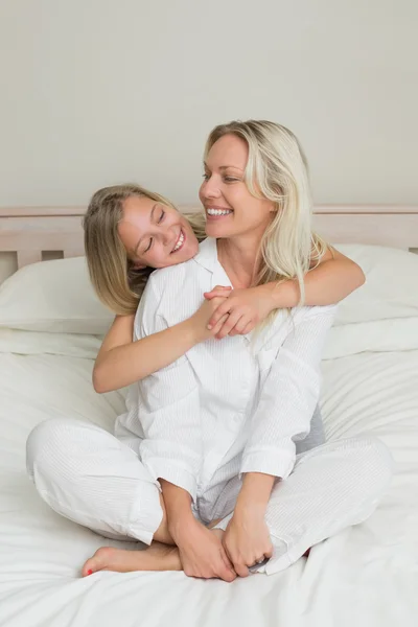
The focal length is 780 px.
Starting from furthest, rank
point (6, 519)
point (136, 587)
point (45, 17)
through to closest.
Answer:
point (45, 17), point (6, 519), point (136, 587)

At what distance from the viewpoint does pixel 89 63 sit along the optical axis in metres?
2.08

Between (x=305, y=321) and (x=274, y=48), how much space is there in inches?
43.8

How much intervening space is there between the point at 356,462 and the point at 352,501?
0.17 feet

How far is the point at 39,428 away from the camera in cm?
107

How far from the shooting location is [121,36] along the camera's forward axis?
6.81 ft

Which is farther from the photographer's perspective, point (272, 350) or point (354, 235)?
point (354, 235)

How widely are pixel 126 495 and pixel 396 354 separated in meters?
0.85

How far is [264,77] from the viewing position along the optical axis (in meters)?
2.12

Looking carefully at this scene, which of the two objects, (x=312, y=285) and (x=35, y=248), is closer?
(x=312, y=285)

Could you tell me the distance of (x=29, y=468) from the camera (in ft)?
3.48

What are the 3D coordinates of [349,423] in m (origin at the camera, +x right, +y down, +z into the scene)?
(0.26, 0.20, 1.43)

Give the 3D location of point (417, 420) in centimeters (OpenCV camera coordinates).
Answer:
(38, 19, 141)

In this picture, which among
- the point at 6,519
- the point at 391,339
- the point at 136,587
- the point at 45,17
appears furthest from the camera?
the point at 45,17

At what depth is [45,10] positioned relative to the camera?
2.05 m

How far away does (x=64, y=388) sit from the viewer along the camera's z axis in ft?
5.23

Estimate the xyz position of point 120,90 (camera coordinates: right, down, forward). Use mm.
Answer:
(-238, -601, 2098)

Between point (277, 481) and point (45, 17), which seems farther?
point (45, 17)

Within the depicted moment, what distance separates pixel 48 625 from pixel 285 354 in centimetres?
55

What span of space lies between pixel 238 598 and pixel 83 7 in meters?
1.66

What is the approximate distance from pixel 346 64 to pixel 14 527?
1566 millimetres

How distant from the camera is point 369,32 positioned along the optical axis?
6.95ft

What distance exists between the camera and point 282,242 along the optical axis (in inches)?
49.5
